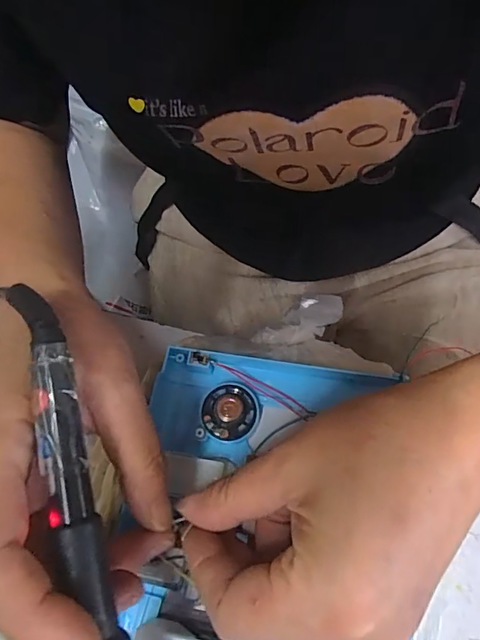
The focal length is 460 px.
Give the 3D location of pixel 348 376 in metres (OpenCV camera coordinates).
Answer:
(0.057, 0.030, 0.246)

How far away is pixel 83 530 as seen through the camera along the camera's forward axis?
15.3cm

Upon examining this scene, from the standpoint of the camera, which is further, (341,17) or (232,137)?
(232,137)

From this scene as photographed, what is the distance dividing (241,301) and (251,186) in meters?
0.098

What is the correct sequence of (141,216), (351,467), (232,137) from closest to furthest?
1. (351,467)
2. (232,137)
3. (141,216)

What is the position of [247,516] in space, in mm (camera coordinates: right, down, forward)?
(3, 76, 182)

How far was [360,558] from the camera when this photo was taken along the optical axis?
0.142 metres

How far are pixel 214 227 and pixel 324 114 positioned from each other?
18.3 cm

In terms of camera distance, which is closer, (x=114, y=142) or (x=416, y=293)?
(x=416, y=293)

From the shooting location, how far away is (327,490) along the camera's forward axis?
155 millimetres

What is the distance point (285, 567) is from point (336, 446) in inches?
1.64

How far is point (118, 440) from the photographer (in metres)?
0.180

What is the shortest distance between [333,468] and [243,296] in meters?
0.238

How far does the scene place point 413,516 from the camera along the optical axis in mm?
149

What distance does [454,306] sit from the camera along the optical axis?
1.175ft

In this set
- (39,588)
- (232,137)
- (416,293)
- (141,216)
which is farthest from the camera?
(141,216)

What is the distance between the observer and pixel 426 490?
15.2cm

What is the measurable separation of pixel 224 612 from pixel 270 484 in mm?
43

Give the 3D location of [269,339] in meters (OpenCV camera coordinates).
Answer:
(0.017, 0.011, 0.268)

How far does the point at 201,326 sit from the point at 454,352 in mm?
205

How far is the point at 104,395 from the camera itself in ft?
0.593

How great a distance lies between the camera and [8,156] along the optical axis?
11.42 inches

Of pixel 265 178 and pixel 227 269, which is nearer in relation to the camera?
pixel 265 178
